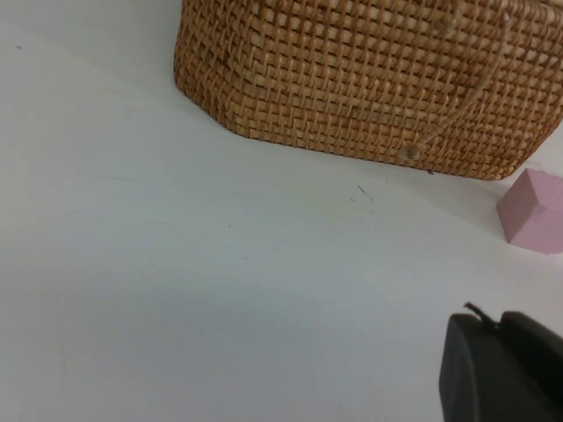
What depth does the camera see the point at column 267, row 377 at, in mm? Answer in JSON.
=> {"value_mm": 217}
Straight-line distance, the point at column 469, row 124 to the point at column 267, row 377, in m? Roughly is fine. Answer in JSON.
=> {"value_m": 0.21}
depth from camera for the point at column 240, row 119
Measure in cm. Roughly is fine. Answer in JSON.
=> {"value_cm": 32}
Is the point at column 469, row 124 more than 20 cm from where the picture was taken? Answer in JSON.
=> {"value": true}
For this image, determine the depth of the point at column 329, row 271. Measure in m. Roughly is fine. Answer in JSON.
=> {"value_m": 0.27}
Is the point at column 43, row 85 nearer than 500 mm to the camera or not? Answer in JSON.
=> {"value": true}
